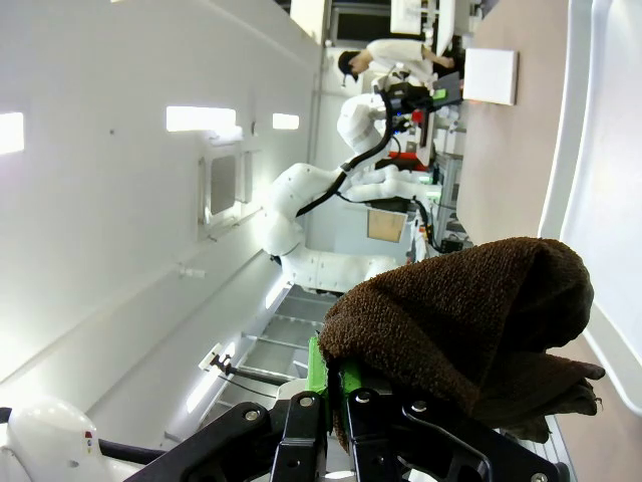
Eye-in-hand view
* **camera range to the spot at (199, 346):** 10 ft.
* **the spot at (131, 226) camera range:** 7 ft.
* **shallower of the brown cloth @ (472, 310) and the spot at (490, 458):** The spot at (490, 458).
